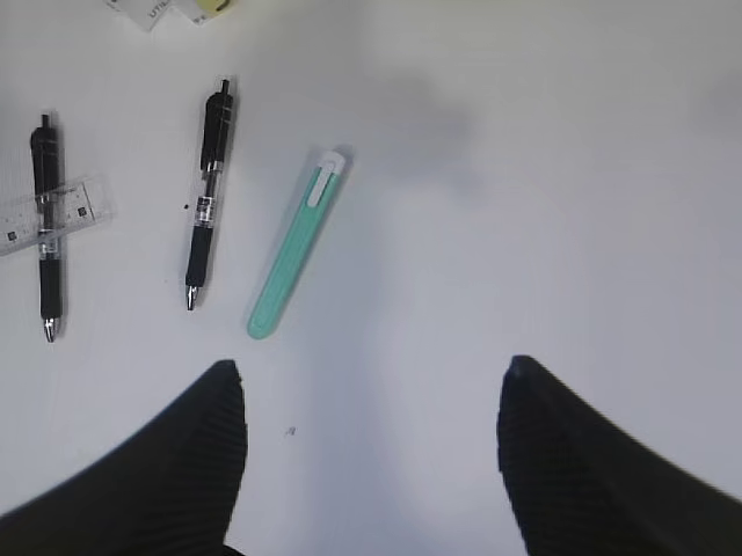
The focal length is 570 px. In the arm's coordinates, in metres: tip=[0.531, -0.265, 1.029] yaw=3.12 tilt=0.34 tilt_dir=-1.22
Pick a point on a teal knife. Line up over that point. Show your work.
Teal knife: at (296, 248)
Where the gripper would land: (407, 255)
Error right in the image ≈ -0.069 m
Error up in the image ≈ 0.005 m
Image right, in the arm's axes = (cos(yaw), sin(yaw)) = (cos(3.12), sin(3.12)) = (-1.000, 0.022)
Image up, in the arm's axes = (-sin(yaw), cos(yaw)) = (-0.022, -1.000)
Move = error right × image right + error up × image up = -0.069 × (-1.000, 0.022) + 0.005 × (-0.022, -1.000) = (0.069, -0.007) m
Goal = tip + move = (0.531, -0.265) + (0.069, -0.007) = (0.600, -0.272) m
Distance to move = √(0.069² + (-0.007)²) = 0.069 m
Lined up before the move (within 0.02 m)? 0.069 ≥ 0.02, so no
